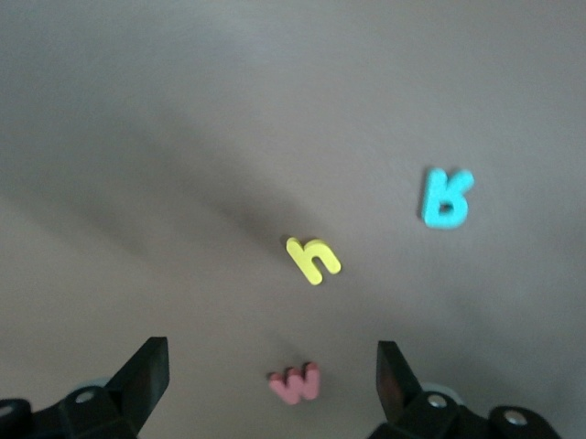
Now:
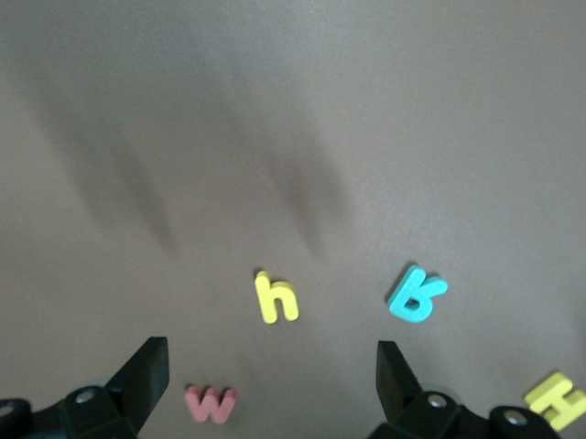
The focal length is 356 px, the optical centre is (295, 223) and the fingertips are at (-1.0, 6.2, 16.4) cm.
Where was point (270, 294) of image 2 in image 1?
[306, 255]
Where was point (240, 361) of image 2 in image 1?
[306, 333]
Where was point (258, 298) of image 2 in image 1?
[296, 264]
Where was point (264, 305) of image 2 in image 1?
[305, 269]
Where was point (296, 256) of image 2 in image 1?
[315, 211]
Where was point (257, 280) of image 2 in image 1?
[288, 248]
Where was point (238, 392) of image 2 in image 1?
[318, 364]
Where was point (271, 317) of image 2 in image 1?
[316, 278]
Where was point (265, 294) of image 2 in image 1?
[301, 257]
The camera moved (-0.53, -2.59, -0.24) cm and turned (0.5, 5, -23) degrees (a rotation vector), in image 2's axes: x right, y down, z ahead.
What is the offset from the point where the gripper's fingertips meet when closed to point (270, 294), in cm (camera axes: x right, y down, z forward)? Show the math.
In image 1: (306, 255)
Lens distortion: small
Corrected for the turn = (306, 255) rotated by (-0.5, -5, 23) degrees = (262, 254)
Parallax in y = 254 - 294 = -40 px
Pixels from centre = 254 - 223 = 31 px
Depth = (focal length * move down - pixels from centre * move ahead) / parallax = (356 * (-2.59) - 31 * (-0.24)) / (-40) = (-922.04 - (-7.44)) / (-40) = -914.6 / (-40) = 22.9 cm
Right of the camera = (x - centre x) * depth / focal length = (270 - 295) * 22.9 / 356 = -1.6 cm
Down from the camera = (y - centre y) * depth / focal length = (294 - 223) * 22.9 / 356 = 4.6 cm
Offset = (right, down, depth) - fingertips = (-1.6, 4.6, 22.9) - (-1.0, 6.2, 16.4) = (-0.6, -1.6, 6.5) cm
Between the fingers? no
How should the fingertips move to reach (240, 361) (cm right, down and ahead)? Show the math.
In image 1: (306, 333)
Lens distortion: small
Corrected for the turn = (306, 333) rotated by (-0.5, -5, 23) degrees = (231, 326)
Parallax in y = 326 - 361 = -35 px
Pixels from centre = 326 - 223 = 103 px
Depth = (focal length * move down - pixels from centre * move ahead) / parallax = (356 * (-2.59) - 103 * (-0.24)) / (-35) = (-922.04 - (-24.72)) / (-35) = -897.32 / (-35) = 25.6 cm
Right of the camera = (x - centre x) * depth / focal length = (240 - 295) * 25.6 / 356 = -4.0 cm
Down from the camera = (y - centre y) * depth / focal length = (361 - 223) * 25.6 / 356 = 9.9 cm
Offset = (right, down, depth) - fingertips = (-4.0, 9.9, 25.6) - (-1.0, 6.2, 16.4) = (-3.0, 3.7, 9.2) cm
Between the fingers? no
